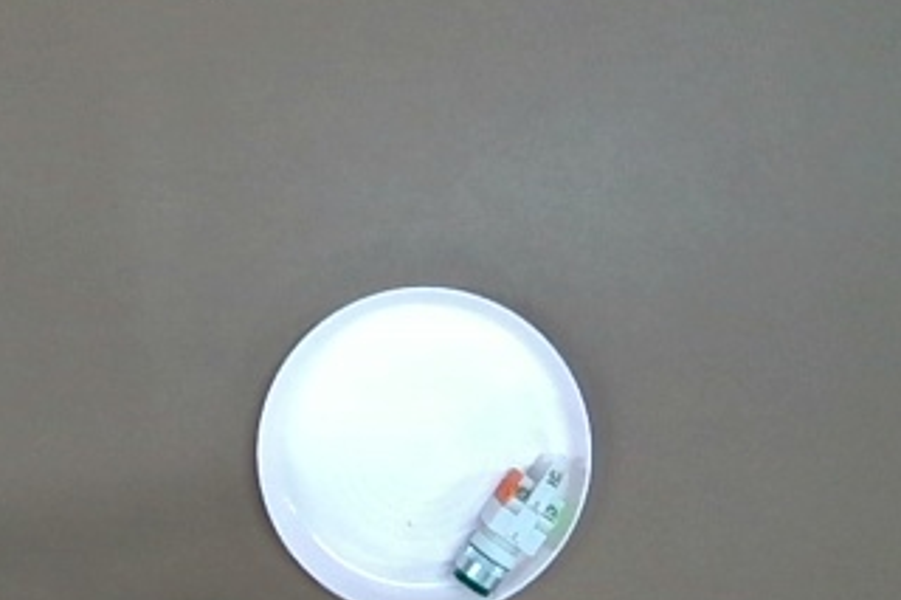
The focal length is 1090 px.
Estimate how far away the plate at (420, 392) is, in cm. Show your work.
Actual span: about 18.5 cm
Opposite edges: (257, 453), (592, 453)
Span in pixels = 592 - 257 = 335 px
Distance = focal length * actual span / span in pixels = 1090 * 18.5 / 335 = 60.2 cm
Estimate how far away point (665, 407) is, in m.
0.61
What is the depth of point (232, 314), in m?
0.62
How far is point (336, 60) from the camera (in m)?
0.61
